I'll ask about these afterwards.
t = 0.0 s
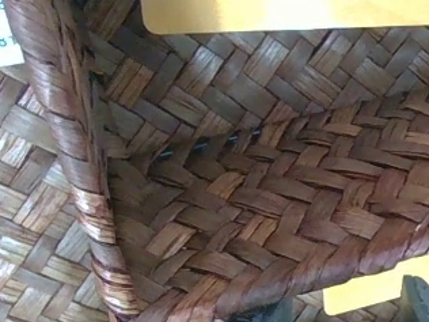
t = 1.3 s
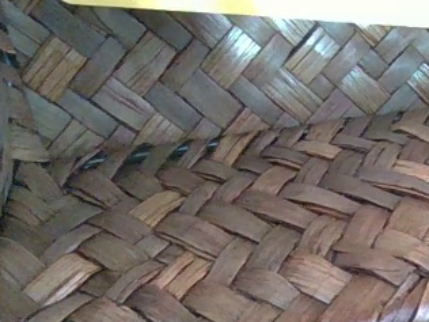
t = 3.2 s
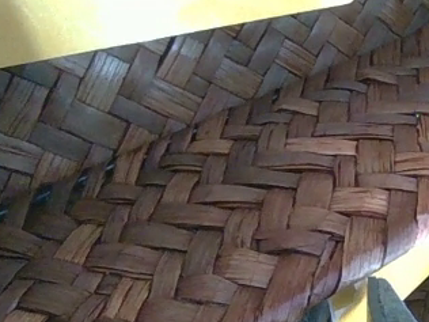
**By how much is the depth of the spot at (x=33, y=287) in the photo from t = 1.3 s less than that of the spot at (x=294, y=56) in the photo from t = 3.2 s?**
5.2 cm

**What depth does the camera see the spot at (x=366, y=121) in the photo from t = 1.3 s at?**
14.9 cm

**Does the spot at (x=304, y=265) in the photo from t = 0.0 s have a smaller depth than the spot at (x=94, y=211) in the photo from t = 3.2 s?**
yep

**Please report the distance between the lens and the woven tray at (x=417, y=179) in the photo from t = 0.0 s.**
13.2 cm

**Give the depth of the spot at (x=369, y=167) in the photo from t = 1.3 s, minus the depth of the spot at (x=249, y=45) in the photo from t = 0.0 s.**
-3.3 cm

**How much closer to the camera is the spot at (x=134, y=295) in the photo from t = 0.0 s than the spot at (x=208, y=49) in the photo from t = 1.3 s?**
3.1 cm

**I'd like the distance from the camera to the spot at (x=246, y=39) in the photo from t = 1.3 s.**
14.4 cm

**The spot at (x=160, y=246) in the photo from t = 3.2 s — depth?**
13.1 cm

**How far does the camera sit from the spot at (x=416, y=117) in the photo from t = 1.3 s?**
14.8 cm

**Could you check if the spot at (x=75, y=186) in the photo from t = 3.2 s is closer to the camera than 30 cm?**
yep

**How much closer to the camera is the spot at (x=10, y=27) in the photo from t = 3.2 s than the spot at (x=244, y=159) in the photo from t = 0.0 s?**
3.9 cm

